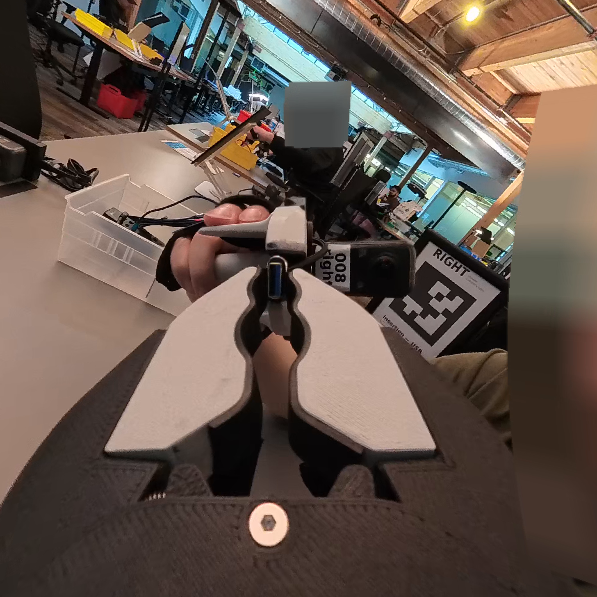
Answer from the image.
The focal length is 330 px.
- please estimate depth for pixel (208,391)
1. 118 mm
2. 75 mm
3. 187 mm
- 2
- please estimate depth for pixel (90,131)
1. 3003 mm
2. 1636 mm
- 1
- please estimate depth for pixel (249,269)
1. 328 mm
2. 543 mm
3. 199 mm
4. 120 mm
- 4
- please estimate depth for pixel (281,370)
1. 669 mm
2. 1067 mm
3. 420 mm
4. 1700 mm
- 3
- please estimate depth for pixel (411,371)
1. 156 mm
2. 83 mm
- 2
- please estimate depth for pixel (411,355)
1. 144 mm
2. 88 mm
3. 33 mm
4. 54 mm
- 2
